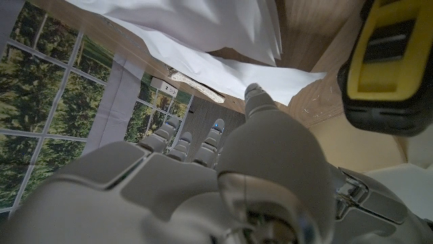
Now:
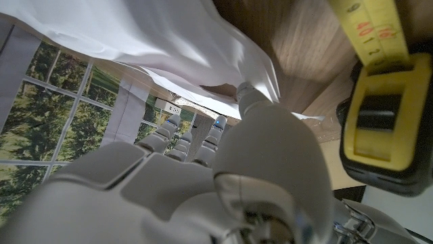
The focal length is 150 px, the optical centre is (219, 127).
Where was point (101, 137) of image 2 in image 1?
[94, 113]
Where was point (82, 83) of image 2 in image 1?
[72, 53]
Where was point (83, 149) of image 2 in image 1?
[76, 123]
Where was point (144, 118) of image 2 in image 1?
[139, 96]
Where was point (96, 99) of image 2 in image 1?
[88, 72]
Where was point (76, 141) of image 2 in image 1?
[68, 115]
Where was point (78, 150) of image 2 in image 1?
[70, 124]
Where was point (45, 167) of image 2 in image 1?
[36, 139]
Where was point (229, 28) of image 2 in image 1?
out of view
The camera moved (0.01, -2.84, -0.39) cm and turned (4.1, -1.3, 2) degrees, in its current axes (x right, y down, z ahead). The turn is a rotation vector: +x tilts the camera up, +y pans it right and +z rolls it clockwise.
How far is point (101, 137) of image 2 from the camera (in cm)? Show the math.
Same point in image 1: (94, 113)
Lens distortion: small
Without the rotation = (94, 113) rotated by (-4.1, 1.3, -2) degrees = (100, 128)
Parallax in y = 128 - 137 = -9 px, too small to triangulate
Estimated depth: about 57.4 cm
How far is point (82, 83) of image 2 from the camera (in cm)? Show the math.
Same point in image 1: (72, 53)
Lens distortion: small, but non-square pixels can throw off triangulation
Estimated depth: about 49.1 cm
